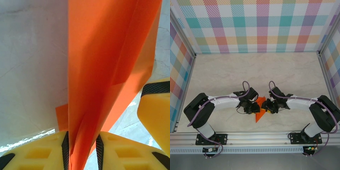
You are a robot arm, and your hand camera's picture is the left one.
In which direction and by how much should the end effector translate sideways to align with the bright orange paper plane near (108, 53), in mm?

16 to the right

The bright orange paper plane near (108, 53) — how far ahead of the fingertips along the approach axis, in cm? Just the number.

1.9

